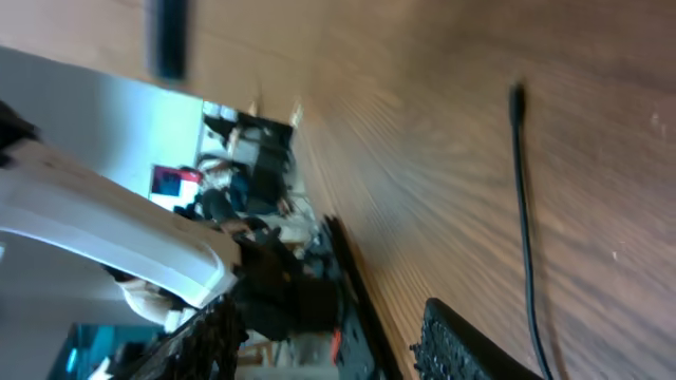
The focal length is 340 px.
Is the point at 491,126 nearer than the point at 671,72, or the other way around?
the point at 671,72

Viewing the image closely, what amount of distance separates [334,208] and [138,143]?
148.20 inches

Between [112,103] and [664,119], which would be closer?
[664,119]

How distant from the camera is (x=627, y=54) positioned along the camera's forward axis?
0.636ft

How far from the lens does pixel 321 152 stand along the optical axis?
65.1 cm

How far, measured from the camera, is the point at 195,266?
31.3 cm

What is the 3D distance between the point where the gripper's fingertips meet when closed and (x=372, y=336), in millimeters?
291

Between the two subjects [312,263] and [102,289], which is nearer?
[312,263]

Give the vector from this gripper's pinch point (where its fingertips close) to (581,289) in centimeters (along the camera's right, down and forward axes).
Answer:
(14.2, 2.4, 10.0)

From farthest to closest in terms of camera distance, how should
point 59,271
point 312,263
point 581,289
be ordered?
1. point 59,271
2. point 312,263
3. point 581,289

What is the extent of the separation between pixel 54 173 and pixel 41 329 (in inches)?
186.26

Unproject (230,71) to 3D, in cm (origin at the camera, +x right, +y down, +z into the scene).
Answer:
(-23.7, -26.7, 77.9)

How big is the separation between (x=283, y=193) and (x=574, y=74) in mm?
3611

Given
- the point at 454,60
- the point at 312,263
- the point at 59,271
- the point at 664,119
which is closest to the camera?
the point at 664,119

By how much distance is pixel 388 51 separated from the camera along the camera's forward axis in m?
0.470

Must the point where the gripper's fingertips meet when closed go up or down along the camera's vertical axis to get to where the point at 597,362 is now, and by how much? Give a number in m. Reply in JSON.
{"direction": "down", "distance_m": 0.058}

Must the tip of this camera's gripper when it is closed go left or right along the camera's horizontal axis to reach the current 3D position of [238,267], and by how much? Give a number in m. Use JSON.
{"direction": "left", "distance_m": 0.092}

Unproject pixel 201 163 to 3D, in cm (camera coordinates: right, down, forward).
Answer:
(-149.3, -28.2, 382.8)

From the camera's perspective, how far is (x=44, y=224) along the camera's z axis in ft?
0.844

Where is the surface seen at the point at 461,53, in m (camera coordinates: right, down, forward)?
(0.122, -0.131, 0.329)

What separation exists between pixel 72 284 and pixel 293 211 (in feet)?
8.381

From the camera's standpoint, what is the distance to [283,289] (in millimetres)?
353

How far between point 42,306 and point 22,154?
181.33 inches

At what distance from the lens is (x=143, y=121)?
11.792 ft

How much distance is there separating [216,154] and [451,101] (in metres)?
3.880

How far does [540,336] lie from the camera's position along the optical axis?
0.211 metres

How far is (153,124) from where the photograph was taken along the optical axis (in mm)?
3630
